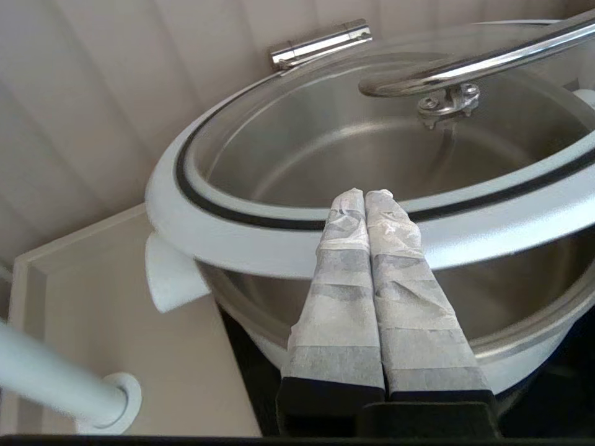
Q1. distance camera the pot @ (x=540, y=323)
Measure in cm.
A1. Roughly 19.8 cm

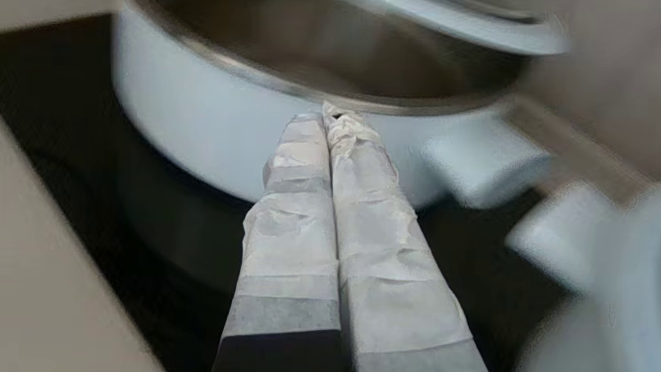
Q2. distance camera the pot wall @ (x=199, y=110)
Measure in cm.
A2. Roughly 32.1 cm

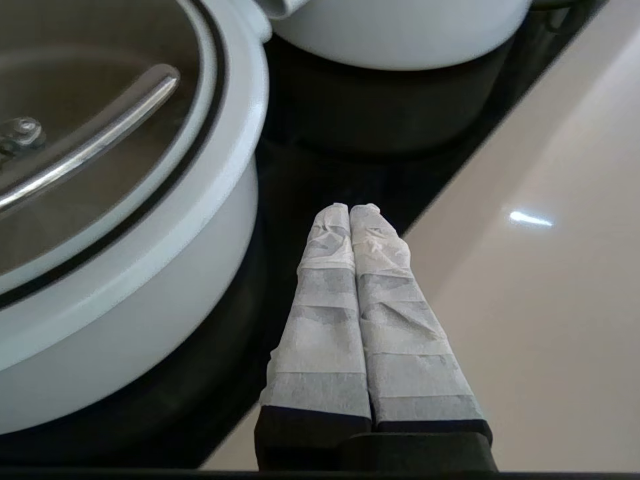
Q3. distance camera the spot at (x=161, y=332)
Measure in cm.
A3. Roughly 23.9 cm

